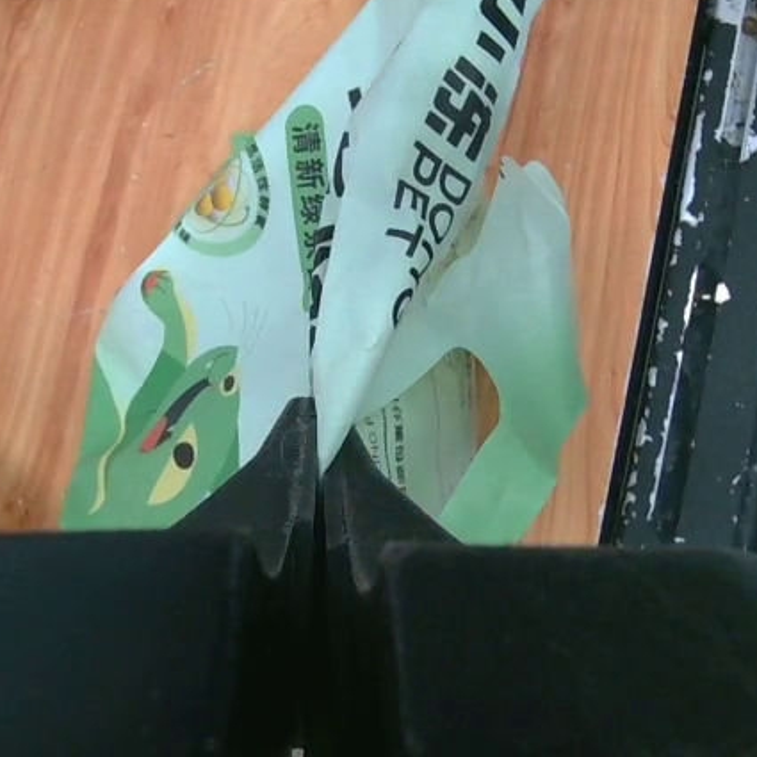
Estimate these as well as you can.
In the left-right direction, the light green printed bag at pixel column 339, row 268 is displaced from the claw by 0.3 cm to the right.
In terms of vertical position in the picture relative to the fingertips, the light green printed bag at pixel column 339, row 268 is further up.
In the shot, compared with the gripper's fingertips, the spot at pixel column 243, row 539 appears lower.
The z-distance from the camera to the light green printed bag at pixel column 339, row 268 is 12.0 cm.
